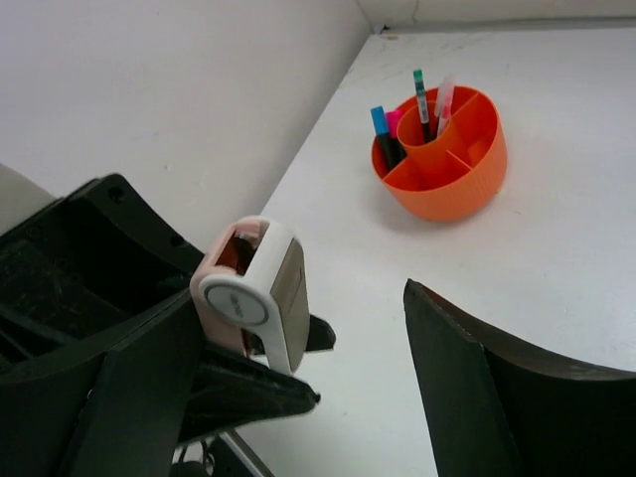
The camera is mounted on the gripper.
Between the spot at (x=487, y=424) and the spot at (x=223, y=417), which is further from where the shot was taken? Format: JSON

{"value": "spot at (x=223, y=417)"}

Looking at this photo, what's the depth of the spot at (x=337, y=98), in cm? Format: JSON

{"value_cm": 71.5}

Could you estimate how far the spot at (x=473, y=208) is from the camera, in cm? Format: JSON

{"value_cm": 46.2}

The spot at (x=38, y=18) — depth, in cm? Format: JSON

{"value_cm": 44.9}

